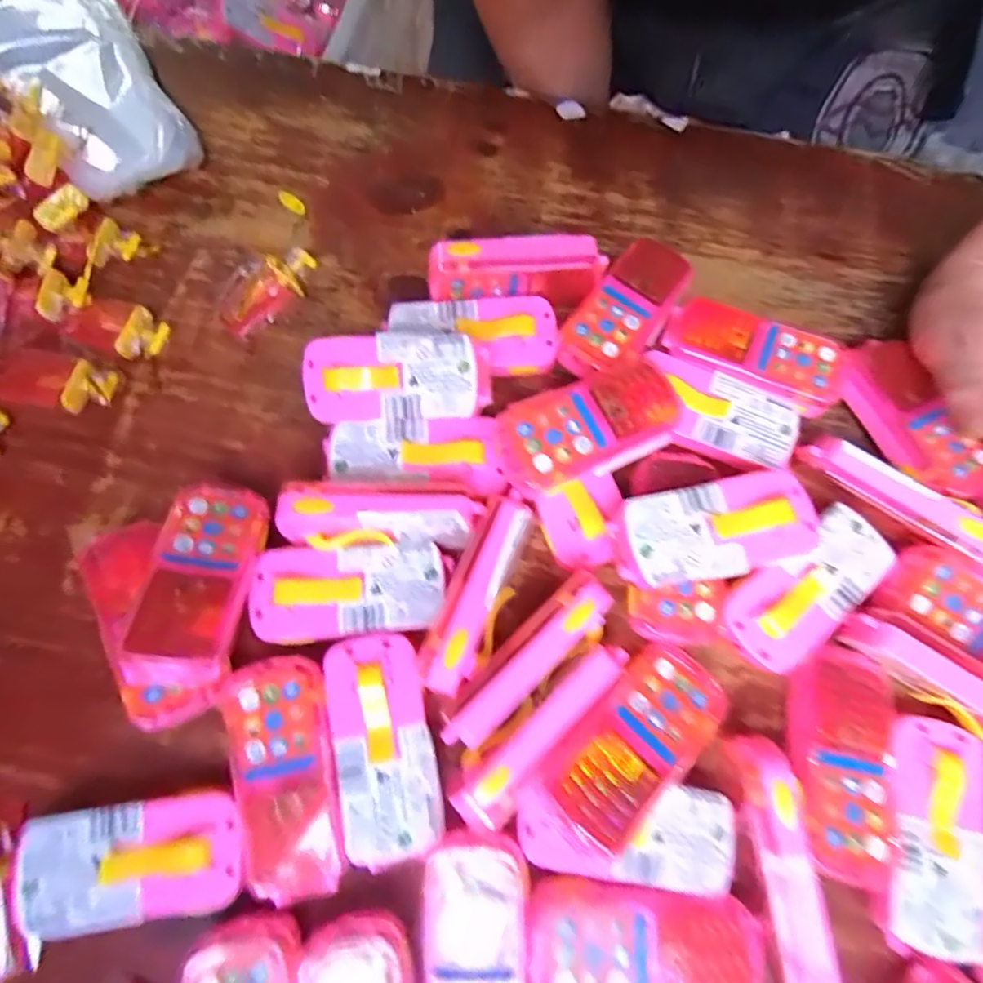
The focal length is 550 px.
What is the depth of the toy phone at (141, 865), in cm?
25.1
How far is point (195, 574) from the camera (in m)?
0.257
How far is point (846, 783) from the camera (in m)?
0.251
